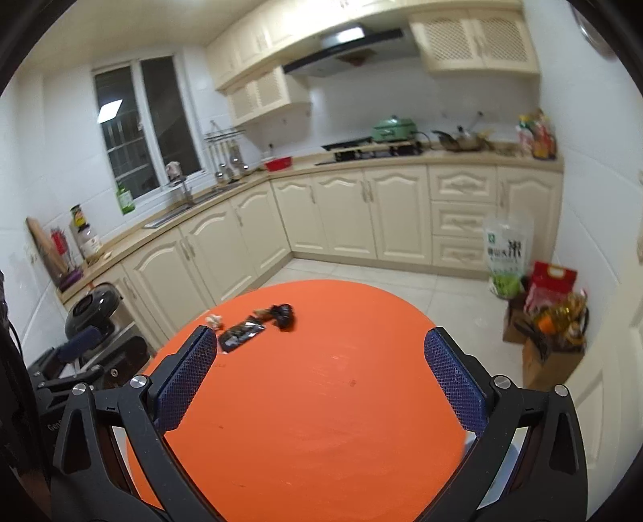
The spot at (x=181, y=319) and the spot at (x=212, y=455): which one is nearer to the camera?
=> The spot at (x=212, y=455) is closest.
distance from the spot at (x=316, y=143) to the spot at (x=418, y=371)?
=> Estimated: 7.2 feet.
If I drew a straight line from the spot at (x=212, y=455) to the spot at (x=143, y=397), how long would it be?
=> 1.0 feet or so.
